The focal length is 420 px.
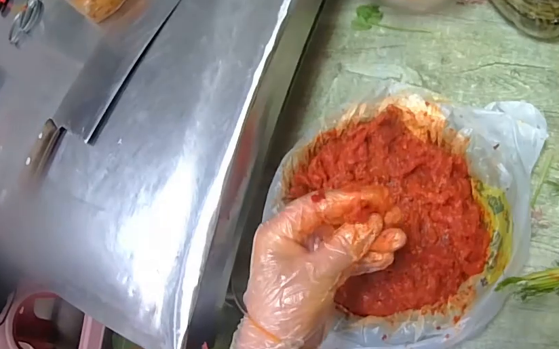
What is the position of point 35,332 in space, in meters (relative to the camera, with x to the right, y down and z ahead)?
(-0.915, 0.536, 1.240)

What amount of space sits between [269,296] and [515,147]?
27.7 cm

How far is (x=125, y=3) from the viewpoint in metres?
0.558

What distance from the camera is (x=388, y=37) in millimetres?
482

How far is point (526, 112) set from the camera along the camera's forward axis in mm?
365

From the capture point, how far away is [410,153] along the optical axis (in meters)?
0.378

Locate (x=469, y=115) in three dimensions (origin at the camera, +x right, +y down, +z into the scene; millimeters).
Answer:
(187, -61, 382)

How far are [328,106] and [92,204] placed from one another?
289 mm

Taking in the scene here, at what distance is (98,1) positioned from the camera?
52.1cm

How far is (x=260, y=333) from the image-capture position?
0.252 m

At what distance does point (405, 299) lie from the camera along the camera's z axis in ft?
1.041

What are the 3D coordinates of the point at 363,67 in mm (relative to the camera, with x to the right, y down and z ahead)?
(97, -128, 480)

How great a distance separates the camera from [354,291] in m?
0.342

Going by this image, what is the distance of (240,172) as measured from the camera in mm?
384
